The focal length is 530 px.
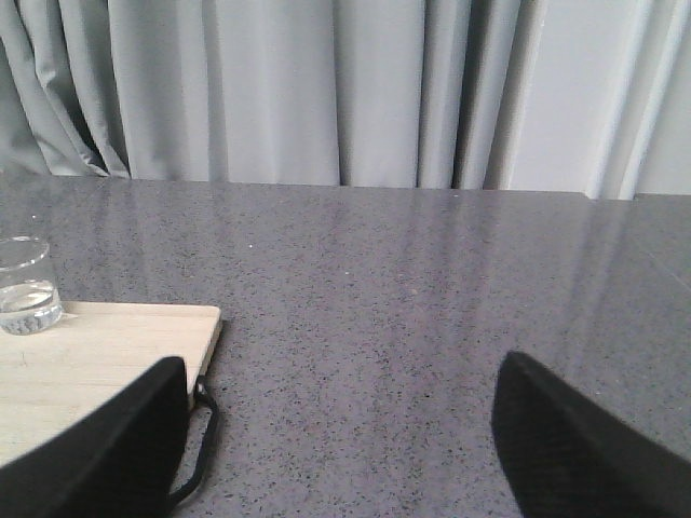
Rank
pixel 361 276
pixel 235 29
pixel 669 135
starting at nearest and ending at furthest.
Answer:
pixel 361 276, pixel 235 29, pixel 669 135

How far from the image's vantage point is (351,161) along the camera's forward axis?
75.8 cm

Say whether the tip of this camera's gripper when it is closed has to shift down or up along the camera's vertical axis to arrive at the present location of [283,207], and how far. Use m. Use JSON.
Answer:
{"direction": "up", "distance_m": 0.084}

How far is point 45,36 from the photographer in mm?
637

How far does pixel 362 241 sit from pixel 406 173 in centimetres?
19.0

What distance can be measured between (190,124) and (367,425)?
20.72 inches

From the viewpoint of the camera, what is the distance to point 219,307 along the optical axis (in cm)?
48.1

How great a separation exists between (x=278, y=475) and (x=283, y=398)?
0.213 feet

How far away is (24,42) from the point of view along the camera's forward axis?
2.112 ft

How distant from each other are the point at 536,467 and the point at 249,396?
314 millimetres

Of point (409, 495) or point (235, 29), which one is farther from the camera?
point (235, 29)

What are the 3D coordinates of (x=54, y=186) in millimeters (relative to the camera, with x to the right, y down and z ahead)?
(-393, -82, 709)

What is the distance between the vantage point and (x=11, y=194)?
2.224 ft

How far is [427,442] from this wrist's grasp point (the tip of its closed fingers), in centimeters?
25.9

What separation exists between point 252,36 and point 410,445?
0.536 m

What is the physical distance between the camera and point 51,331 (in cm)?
41.3

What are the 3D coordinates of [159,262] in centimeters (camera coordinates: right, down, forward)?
(-19.7, 1.5, 54.7)

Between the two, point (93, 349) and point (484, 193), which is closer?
point (93, 349)

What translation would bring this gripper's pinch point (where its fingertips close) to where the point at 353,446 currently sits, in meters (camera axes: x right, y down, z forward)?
(0.002, 0.098, 0.230)

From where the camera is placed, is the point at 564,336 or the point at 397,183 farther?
the point at 397,183

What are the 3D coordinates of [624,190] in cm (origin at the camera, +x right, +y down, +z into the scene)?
(39.0, -8.2, 75.6)

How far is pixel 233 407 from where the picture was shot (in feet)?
1.224

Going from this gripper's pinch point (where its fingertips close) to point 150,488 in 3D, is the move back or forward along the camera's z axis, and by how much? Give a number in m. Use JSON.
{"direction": "back", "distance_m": 0.027}

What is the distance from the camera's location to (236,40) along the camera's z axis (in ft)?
2.223

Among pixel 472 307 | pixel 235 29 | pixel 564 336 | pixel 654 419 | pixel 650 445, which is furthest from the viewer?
pixel 235 29

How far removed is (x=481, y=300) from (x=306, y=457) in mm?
244

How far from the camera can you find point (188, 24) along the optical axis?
67.4 centimetres
